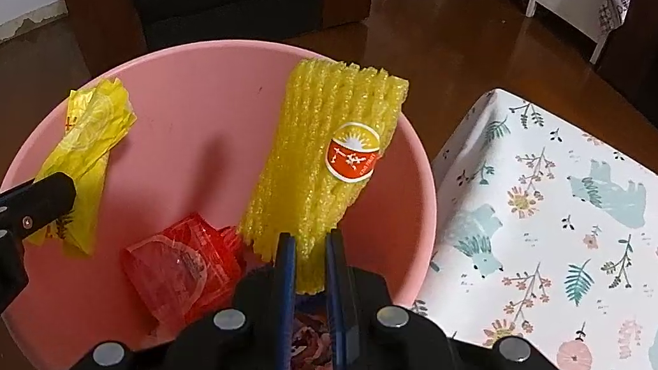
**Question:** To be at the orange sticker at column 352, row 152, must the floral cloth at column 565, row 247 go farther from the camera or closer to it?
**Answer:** closer

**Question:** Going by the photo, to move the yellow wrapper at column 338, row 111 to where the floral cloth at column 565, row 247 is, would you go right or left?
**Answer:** right

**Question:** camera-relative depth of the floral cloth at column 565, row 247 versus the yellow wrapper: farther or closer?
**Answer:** farther

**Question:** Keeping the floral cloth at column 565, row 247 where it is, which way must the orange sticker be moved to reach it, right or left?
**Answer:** right

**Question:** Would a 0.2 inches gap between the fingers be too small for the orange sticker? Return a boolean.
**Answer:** true

